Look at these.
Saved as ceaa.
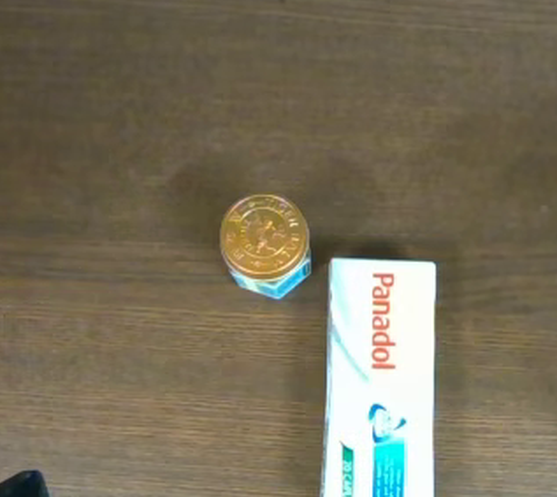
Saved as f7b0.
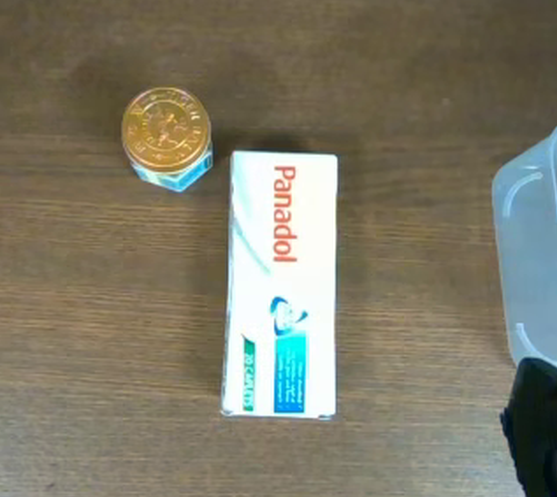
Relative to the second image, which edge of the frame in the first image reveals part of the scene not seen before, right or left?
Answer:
left
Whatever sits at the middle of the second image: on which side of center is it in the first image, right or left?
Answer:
right
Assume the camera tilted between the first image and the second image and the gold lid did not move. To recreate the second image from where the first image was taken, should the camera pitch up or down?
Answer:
down
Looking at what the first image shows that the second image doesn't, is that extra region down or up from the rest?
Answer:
up
